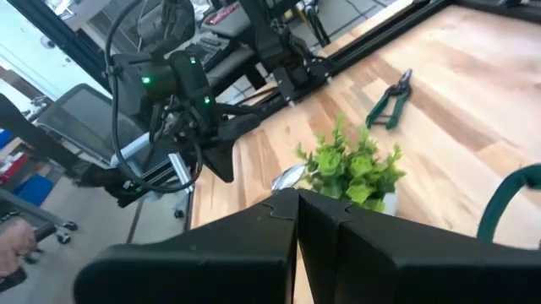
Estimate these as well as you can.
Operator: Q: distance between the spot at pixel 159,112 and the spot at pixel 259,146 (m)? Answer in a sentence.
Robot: The distance separating the spot at pixel 159,112 and the spot at pixel 259,146 is roughly 0.299 m.
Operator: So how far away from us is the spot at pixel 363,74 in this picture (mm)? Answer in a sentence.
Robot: Measured from the camera, the spot at pixel 363,74 is 616 mm away.
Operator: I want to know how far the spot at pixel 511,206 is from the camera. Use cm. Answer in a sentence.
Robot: The spot at pixel 511,206 is at a depth of 30.2 cm.
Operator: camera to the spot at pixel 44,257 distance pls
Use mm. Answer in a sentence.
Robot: In camera coordinates, the spot at pixel 44,257 has a depth of 2972 mm.
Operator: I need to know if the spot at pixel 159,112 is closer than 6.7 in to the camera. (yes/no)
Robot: No
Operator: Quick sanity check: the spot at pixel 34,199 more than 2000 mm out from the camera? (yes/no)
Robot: Yes
